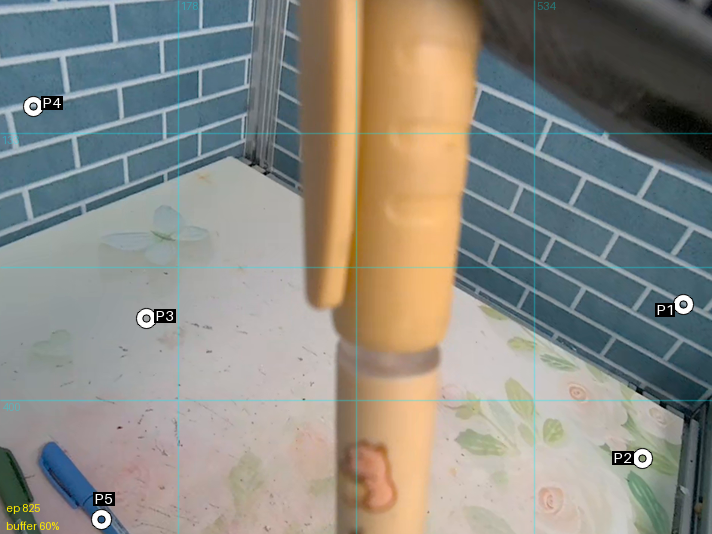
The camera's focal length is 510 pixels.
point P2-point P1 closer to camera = point P2
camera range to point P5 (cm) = 35.8
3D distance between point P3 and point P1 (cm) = 61.0
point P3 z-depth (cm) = 51.8
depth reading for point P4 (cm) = 52.9
